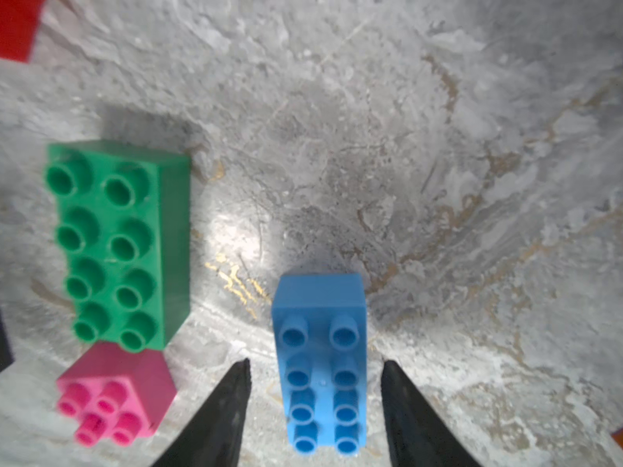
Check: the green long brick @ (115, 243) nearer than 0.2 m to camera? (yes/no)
yes
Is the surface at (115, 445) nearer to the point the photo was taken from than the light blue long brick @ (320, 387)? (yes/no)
no
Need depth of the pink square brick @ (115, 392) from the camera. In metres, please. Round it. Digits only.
0.10
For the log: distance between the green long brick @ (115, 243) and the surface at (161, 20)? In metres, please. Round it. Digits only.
0.06
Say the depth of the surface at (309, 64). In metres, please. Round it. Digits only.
0.08
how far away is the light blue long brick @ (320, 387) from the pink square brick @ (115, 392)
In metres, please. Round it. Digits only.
0.08
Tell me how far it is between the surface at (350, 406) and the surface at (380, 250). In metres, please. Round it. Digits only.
0.05
